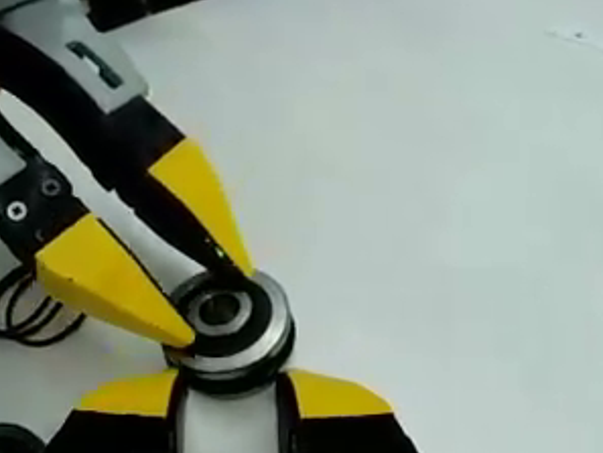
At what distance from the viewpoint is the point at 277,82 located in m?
0.296

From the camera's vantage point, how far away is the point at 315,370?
0.447 ft

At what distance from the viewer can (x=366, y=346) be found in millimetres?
141

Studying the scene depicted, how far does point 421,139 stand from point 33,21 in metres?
0.195

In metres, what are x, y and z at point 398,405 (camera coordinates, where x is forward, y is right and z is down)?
(0.125, 0.032, 0.056)

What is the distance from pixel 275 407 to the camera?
0.127m

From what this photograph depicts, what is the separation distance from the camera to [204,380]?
12.3 cm

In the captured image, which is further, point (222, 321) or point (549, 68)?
point (549, 68)

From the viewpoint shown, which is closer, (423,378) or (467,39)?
(423,378)

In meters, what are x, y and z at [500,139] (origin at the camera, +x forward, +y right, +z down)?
(0.221, 0.114, -0.044)

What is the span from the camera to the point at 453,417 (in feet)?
0.390

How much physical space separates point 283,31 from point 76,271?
0.353 meters

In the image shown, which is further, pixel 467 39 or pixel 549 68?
pixel 467 39

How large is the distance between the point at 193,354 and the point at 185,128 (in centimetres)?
17.3

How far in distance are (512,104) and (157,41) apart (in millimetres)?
354

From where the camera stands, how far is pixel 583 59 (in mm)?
296

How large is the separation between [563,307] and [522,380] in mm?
36

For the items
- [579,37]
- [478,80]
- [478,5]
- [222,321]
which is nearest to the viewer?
[222,321]

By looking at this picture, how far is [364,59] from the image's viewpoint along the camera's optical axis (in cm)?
31.6

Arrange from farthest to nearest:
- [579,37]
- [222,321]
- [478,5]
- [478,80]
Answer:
[478,5], [579,37], [478,80], [222,321]

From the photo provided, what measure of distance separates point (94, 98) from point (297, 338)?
10.4 centimetres

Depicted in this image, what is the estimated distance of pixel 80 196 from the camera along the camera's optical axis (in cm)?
21.6

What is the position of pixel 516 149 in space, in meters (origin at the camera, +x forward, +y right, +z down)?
(0.214, 0.120, -0.037)
